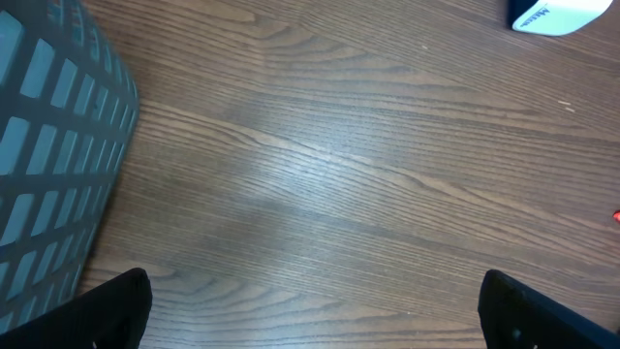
[request] Robot, how far forward along the gripper's pointing direction is the white barcode scanner from your fingertips (centimetres)?
[reply] 34.2
[request] Does the white barcode scanner lie on the left-hand or right-hand side of the gripper?
[reply] right
[request] To aim the TCP right at the white barcode scanner, is that up or down in the image?
[reply] up
